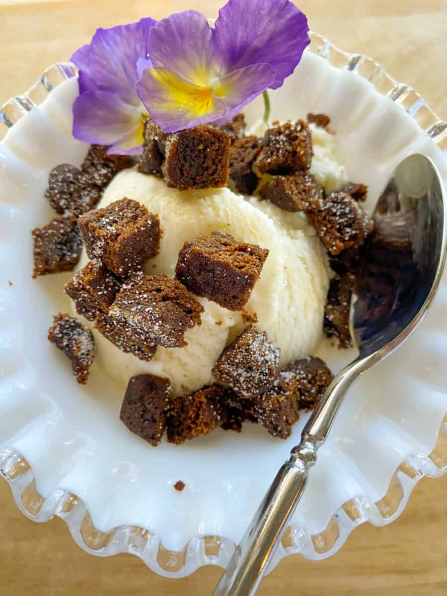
[INFO] the scoop of vanilla ice cream at x=270, y=295–the brownie piece at x=156, y=310 distance: 31 mm.
[INFO] estimated width of the scoop of vanilla ice cream at x=270, y=295: 63 mm.
[INFO] the brownie piece at x=156, y=310 est. width: 20 mm.
